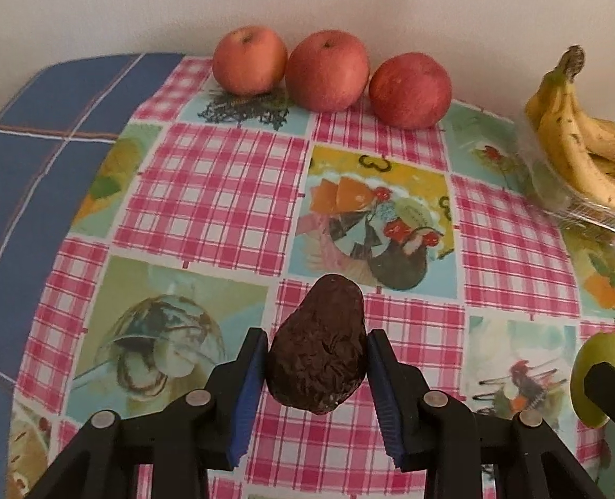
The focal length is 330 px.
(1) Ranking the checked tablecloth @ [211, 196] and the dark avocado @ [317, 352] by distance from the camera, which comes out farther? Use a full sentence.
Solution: For the checked tablecloth @ [211, 196] versus the dark avocado @ [317, 352], the deeper object is the checked tablecloth.
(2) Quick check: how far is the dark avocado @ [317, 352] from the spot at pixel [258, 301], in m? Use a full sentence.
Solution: The distance separating the dark avocado @ [317, 352] and the spot at pixel [258, 301] is roughly 0.095 m.
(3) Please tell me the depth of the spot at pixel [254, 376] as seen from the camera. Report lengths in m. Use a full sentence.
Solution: The spot at pixel [254, 376] sits 0.093 m from the camera.
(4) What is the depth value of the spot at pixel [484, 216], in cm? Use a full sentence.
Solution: The spot at pixel [484, 216] sits 23.8 cm from the camera.
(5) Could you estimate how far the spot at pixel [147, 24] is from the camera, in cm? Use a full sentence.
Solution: The camera is separated from the spot at pixel [147, 24] by 29.1 cm.
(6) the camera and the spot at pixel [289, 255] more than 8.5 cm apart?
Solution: Yes
